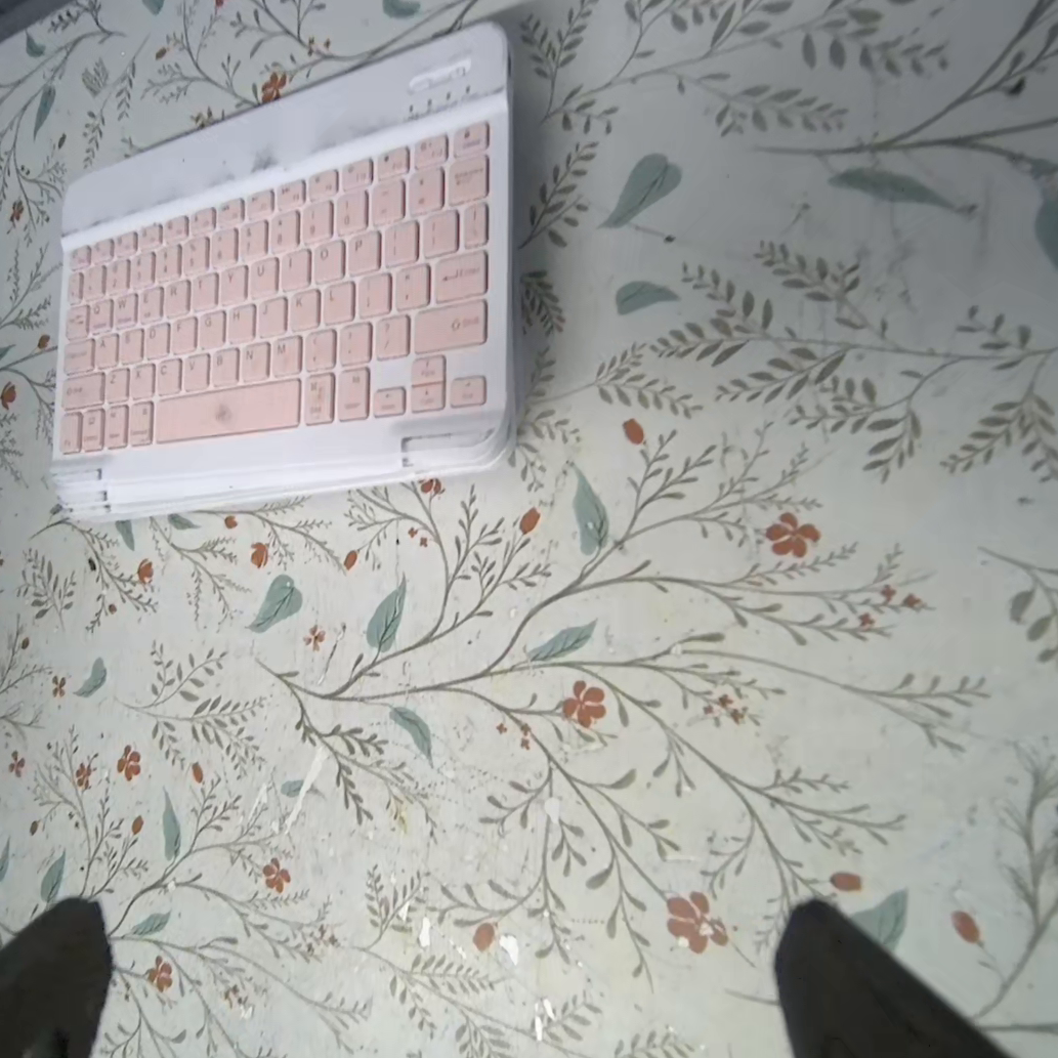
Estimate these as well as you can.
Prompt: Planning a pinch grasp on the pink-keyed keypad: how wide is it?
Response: 10.6 centimetres

